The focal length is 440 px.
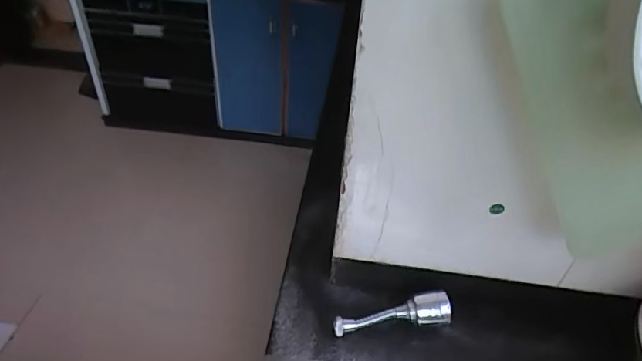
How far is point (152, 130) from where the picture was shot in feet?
6.74

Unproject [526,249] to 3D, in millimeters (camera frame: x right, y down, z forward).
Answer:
(250, 84, 530)

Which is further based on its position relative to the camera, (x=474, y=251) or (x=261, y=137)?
(x=261, y=137)

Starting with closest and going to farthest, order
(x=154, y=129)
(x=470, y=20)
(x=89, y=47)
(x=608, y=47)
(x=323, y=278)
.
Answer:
(x=608, y=47) < (x=470, y=20) < (x=323, y=278) < (x=89, y=47) < (x=154, y=129)

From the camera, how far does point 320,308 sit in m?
0.60

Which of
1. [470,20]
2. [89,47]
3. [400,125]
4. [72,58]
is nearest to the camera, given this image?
[470,20]

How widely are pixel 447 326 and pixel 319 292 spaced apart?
0.18 meters

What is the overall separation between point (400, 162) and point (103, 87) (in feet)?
6.04

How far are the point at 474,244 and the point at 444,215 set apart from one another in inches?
2.27

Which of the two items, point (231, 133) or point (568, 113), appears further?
point (231, 133)

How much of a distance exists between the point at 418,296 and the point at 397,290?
39mm

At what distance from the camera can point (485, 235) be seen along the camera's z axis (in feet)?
1.75

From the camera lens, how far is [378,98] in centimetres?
43.7

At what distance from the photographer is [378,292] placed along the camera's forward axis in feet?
2.00

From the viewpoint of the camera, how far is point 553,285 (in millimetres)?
568

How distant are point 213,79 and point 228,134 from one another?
0.28 metres

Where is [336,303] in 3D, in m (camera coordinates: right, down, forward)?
(0.022, 0.170, 0.603)

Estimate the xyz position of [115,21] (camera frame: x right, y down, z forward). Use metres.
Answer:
(-0.790, -0.609, 1.678)

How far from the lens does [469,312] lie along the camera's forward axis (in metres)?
0.59

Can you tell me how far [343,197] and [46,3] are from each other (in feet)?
8.04

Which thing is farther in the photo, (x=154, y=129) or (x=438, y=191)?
(x=154, y=129)

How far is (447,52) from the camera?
38.7cm

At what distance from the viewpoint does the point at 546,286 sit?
1.874 ft
